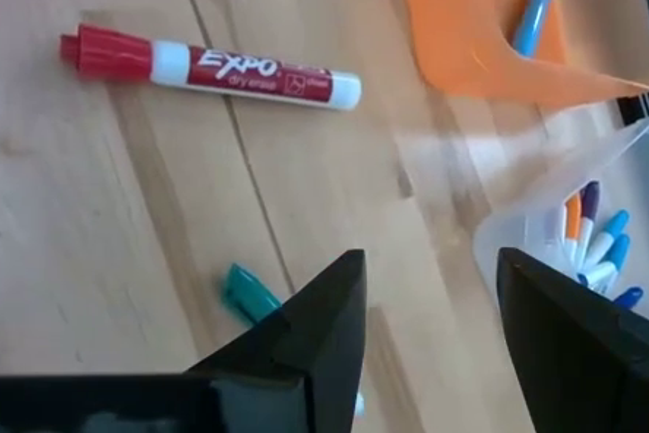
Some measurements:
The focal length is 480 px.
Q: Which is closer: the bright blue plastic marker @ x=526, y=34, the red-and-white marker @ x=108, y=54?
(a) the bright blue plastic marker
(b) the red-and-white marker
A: b
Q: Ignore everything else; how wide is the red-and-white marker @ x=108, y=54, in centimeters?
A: 1.6 cm
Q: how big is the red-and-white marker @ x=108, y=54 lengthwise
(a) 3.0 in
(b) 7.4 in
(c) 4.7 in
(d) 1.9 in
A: c
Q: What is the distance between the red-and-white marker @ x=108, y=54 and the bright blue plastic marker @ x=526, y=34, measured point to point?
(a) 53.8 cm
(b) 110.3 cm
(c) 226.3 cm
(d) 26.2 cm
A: d
